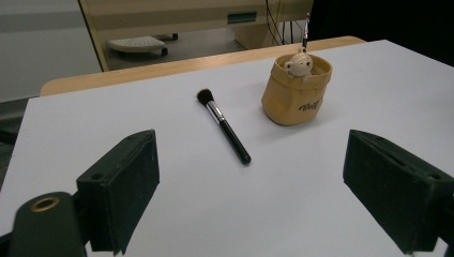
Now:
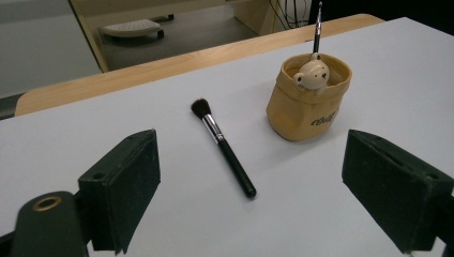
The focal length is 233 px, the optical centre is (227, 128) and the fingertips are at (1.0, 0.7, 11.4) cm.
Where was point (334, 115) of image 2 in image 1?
[319, 103]
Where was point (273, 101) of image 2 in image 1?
[267, 92]
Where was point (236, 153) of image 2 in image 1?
[235, 132]
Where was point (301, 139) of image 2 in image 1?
[290, 124]
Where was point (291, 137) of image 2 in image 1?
[282, 121]
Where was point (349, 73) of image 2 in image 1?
[330, 68]
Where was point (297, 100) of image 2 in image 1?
[287, 86]
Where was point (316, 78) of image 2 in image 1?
[302, 66]
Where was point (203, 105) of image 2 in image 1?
[208, 94]
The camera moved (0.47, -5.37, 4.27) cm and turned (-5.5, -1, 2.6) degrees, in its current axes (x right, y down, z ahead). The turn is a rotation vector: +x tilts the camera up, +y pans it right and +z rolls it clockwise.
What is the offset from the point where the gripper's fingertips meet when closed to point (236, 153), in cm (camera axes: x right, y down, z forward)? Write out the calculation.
Same point in image 1: (235, 132)
Lens distortion: small
With the camera's turn undone = (235, 132) rotated by (5.5, 1, -2.6) degrees = (239, 109)
Shift in y = 109 - 153 = -44 px
Pixels from centre = 109 - 128 = -19 px
Depth = (focal length * move down - pixels from centre * move ahead) / shift = (233 * (-5.37) - (-19) * 4.27) / (-44) = (-1251.21 - (-81.13)) / (-44) = -1170.08 / (-44) = 26.6 cm
Right of the camera = (x - centre x) * depth / focal length = (236 - 227) * 26.6 / 233 = 1.0 cm
Down from the camera = (y - centre y) * depth / focal length = (153 - 128) * 26.6 / 233 = 2.9 cm
Offset = (right, down, depth) - fingertips = (1.0, 2.9, 26.6) - (1.0, 0.7, 11.4) = (0.0, 2.2, 15.2) cm
Between the fingers? no
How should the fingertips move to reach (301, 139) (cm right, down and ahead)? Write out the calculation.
Same point in image 1: (290, 124)
Lens distortion: small
With the camera's turn undone = (290, 124) rotated by (5.5, 1, -2.6) degrees = (294, 98)
Shift in y = 98 - 139 = -41 px
Pixels from centre = 98 - 128 = -30 px
Depth = (focal length * move down - pixels from centre * move ahead) / shift = (233 * (-5.37) - (-30) * 4.27) / (-41) = (-1251.21 - (-128.1)) / (-41) = -1123.11 / (-41) = 27.4 cm
Right of the camera = (x - centre x) * depth / focal length = (301 - 227) * 27.4 / 233 = 8.7 cm
Down from the camera = (y - centre y) * depth / focal length = (139 - 128) * 27.4 / 233 = 1.3 cm
Offset = (right, down, depth) - fingertips = (8.7, 1.3, 27.4) - (1.0, 0.7, 11.4) = (7.7, 0.6, 16.0) cm
Between the fingers? no
